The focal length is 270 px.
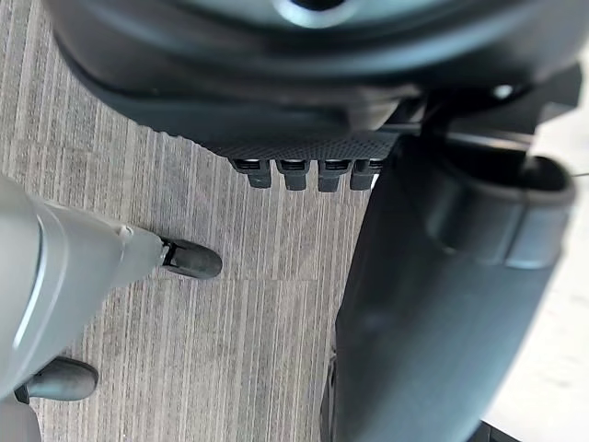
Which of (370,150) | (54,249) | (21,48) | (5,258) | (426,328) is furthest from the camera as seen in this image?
(21,48)

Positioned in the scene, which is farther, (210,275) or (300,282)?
(300,282)

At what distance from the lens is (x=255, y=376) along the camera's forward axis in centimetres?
64.6

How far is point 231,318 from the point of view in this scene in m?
0.613

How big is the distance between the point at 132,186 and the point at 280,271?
1.159 feet

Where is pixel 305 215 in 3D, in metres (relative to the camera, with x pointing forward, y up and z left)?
(0.698, 0.053, 0.004)

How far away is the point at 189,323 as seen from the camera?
0.576 metres

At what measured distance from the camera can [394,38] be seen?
0.038m

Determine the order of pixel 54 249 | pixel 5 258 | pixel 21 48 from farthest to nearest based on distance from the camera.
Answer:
pixel 21 48, pixel 54 249, pixel 5 258

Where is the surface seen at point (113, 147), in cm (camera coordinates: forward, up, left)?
(51.0, 16.4, 36.1)

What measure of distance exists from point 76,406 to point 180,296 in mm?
260

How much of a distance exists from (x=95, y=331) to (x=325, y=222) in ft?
1.768

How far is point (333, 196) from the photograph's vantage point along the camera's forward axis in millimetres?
740

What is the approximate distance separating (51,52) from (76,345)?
0.526 meters

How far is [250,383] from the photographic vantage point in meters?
0.641

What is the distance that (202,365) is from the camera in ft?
1.935

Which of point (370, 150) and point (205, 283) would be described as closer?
point (370, 150)

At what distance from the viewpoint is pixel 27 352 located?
0.141 metres

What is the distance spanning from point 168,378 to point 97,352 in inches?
5.59

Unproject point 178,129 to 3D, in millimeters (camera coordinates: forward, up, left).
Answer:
(61, 24, 29)

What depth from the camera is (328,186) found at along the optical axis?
0.151m

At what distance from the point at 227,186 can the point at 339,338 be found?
58.7 cm
